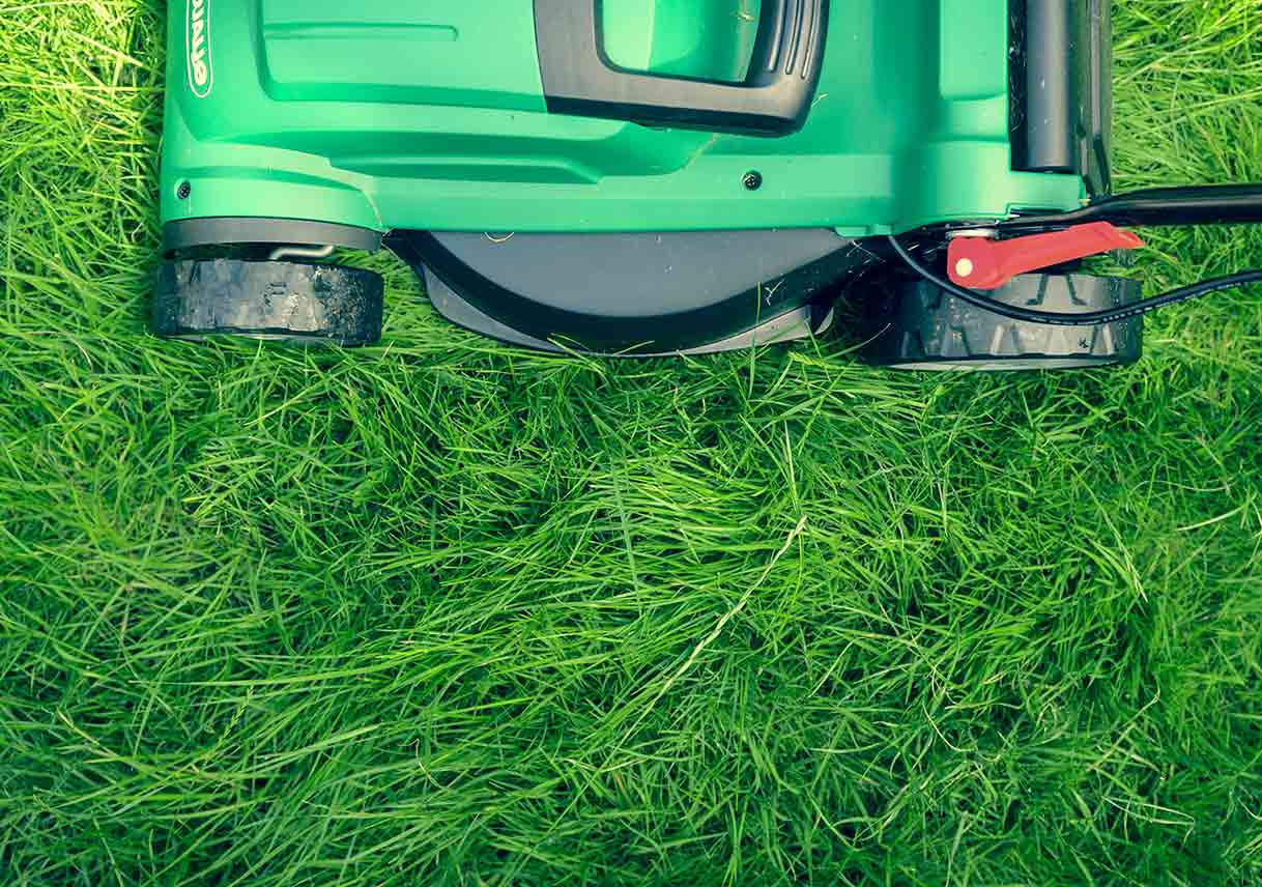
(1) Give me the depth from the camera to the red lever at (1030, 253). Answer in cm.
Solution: 74.0 centimetres.
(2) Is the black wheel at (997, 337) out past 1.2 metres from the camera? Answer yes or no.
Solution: No.
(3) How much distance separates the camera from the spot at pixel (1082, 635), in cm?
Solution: 89.0 centimetres.
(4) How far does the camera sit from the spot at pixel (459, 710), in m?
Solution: 0.841 metres.
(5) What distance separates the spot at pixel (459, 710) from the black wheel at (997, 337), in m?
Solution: 0.427 metres.
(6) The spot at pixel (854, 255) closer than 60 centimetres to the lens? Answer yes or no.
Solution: No.
